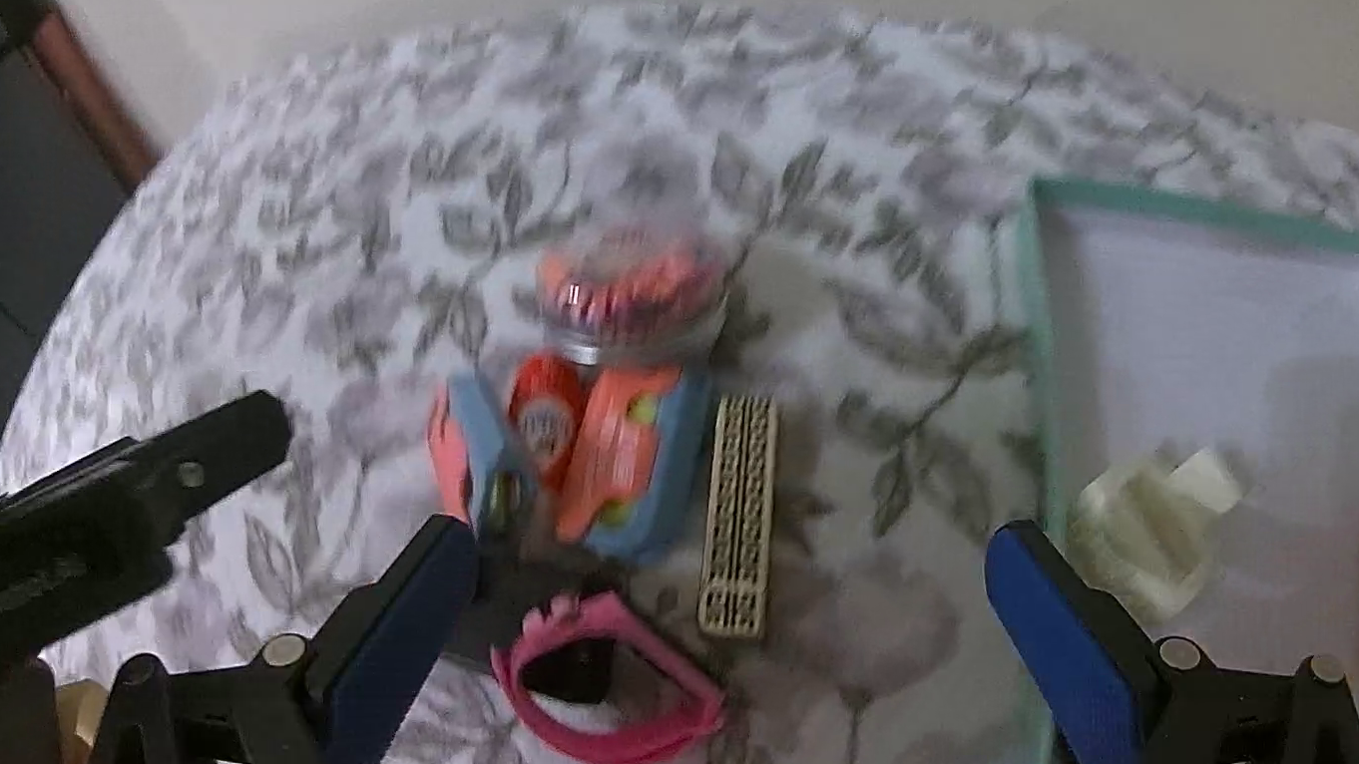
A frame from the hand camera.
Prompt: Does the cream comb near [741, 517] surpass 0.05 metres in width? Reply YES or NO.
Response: NO

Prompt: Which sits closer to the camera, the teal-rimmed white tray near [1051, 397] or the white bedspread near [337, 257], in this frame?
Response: teal-rimmed white tray

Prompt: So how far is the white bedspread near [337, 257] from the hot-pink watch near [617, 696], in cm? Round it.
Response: 28

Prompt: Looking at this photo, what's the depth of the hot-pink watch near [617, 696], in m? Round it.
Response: 0.17

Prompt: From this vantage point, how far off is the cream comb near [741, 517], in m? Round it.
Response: 0.18

